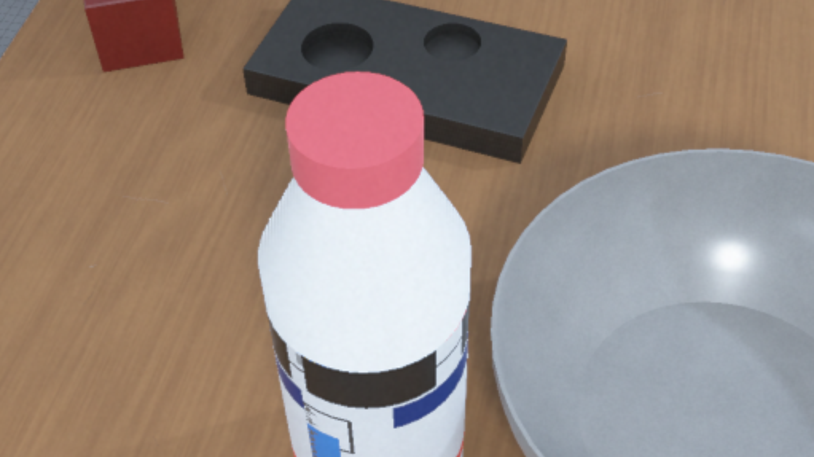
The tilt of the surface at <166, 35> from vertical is 0°.
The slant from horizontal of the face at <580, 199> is 83°.
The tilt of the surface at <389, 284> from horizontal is 66°.
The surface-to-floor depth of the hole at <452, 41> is 0.2 inches.
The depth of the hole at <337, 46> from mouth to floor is 0.3 inches.
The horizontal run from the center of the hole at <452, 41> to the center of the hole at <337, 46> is 1.8 inches.
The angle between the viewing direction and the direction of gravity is 40°.
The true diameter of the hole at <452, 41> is 0.9 inches.
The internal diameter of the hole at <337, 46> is 1.2 inches.
